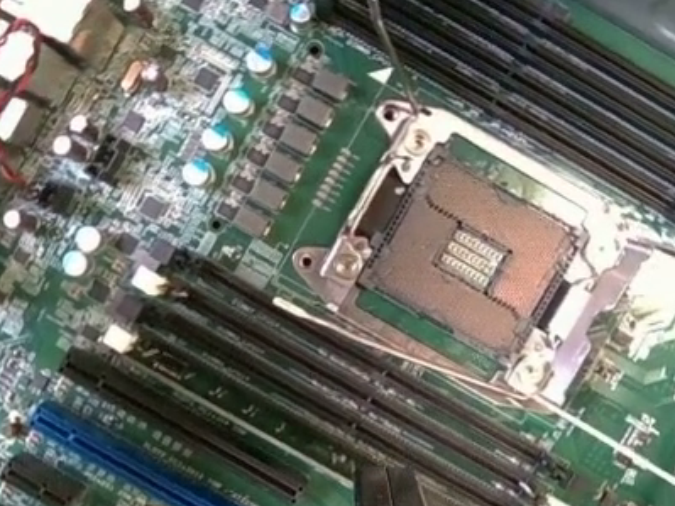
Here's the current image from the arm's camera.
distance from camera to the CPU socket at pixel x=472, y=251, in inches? 8.8 in
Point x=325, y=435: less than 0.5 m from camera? yes
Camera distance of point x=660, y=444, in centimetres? 22.0 cm
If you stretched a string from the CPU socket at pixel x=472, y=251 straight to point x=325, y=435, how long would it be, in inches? 3.1 in
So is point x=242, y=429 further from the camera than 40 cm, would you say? no
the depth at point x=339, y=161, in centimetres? 22.3 cm
